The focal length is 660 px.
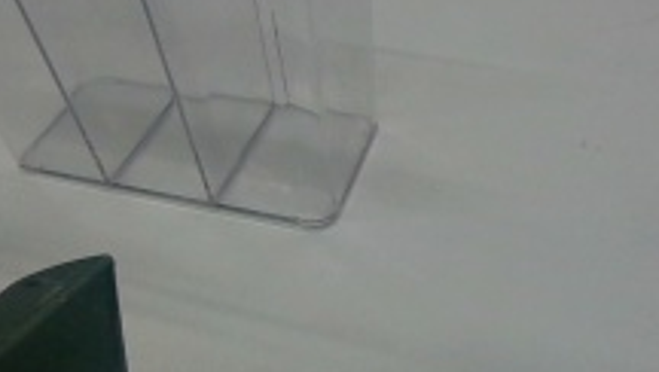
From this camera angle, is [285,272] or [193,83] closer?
[193,83]

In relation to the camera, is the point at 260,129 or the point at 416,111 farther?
the point at 416,111

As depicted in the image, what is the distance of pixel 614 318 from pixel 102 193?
0.580 feet

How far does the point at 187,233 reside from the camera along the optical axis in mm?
225

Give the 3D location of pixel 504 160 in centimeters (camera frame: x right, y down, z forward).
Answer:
(6.3, -0.9, 23.6)

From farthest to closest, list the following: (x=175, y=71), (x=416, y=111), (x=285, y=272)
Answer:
(x=416, y=111) → (x=285, y=272) → (x=175, y=71)

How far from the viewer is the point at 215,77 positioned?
184 mm

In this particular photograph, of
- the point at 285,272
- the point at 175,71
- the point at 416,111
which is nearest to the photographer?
the point at 175,71

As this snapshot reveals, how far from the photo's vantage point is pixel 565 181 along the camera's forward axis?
226mm

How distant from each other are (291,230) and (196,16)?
7.8 cm

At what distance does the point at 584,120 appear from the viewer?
248 mm

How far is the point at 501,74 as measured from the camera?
271 millimetres

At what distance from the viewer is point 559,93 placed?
0.260 m

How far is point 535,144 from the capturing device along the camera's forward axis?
24.0 cm

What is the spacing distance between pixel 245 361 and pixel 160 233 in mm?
61

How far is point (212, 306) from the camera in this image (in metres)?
0.203

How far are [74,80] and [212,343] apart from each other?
8.7cm

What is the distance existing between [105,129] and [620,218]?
6.64 inches

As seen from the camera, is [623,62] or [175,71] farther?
[623,62]

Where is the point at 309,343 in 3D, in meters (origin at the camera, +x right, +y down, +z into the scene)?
(-0.006, 0.046, 0.190)

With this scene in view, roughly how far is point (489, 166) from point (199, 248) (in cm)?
10.4

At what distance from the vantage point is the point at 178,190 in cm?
22.6

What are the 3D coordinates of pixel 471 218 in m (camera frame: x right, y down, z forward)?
(0.048, 0.011, 0.218)
